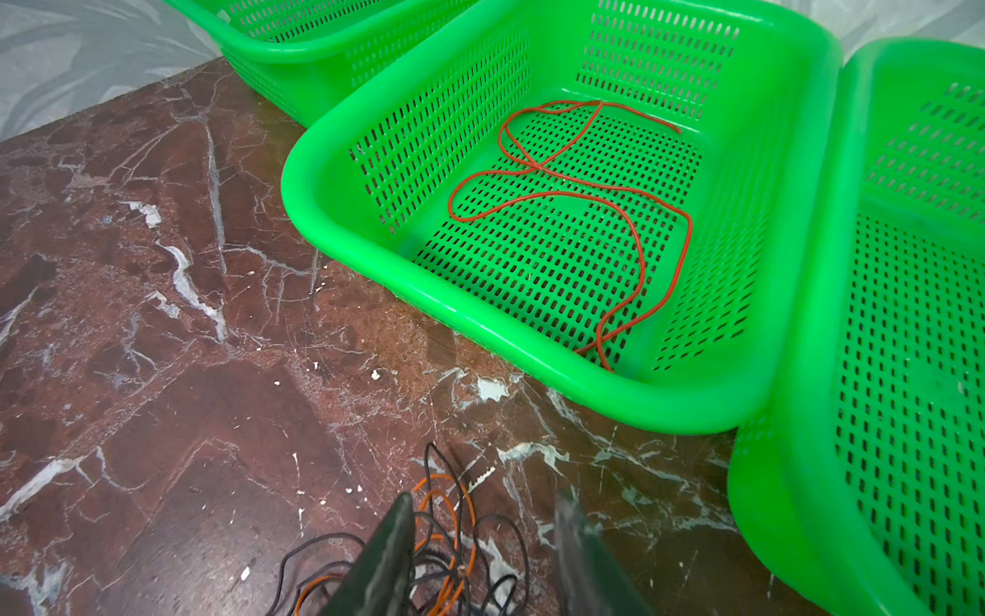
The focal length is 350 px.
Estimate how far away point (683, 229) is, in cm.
28.8
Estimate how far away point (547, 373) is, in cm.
13.2
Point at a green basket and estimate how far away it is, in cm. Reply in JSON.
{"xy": [521, 276], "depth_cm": 26.6}
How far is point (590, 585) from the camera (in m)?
0.064
